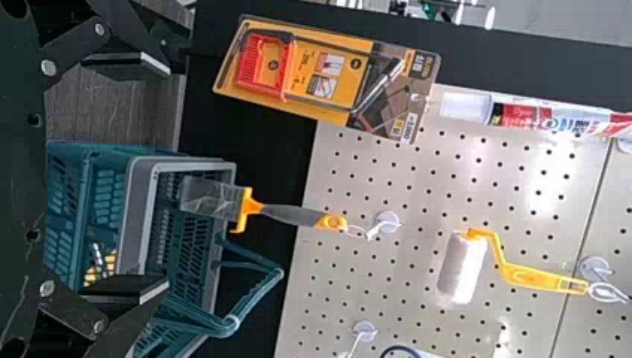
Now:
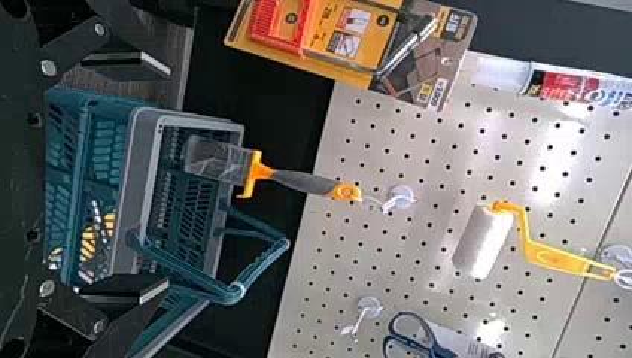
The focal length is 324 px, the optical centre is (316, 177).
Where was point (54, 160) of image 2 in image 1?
[57, 208]
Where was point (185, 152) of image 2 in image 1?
[181, 192]
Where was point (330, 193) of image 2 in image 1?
[317, 223]
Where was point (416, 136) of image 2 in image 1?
[397, 164]
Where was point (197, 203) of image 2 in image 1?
[194, 238]
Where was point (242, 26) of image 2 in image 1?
[229, 74]
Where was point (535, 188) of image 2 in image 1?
[512, 207]
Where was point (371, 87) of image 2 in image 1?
[349, 124]
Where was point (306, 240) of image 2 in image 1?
[300, 269]
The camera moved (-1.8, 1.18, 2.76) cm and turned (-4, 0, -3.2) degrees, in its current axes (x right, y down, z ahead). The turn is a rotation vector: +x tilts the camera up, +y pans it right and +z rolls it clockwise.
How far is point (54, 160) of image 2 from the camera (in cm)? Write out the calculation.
Match in image 1: (57, 208)
Lens distortion: small
Without the rotation = (57, 208) rotated by (4, 0, 3.2) degrees = (57, 171)
Parallax in y = 171 - 160 = 11 px
Pixels from centre = 171 - 177 = -6 px
Depth = (focal length × move down - pixels from centre × move ahead) / parallax = (324 × 1.18 - (-6) × 2.76) / 11 = (382.32 - (-16.56)) / 11 = 398.88 / 11 = 36.3 cm
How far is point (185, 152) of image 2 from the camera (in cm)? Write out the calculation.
Match in image 1: (181, 192)
Lens distortion: small
Without the rotation = (181, 192) rotated by (4, 0, 3.2) degrees = (181, 162)
Parallax in y = 162 - 152 = 10 px
Pixels from centre = 162 - 177 = -15 px
Depth = (focal length × move down - pixels from centre × move ahead) / parallax = (324 × 1.18 - (-15) × 2.76) / 10 = (382.32 - (-41.4)) / 10 = 423.72 / 10 = 42.4 cm
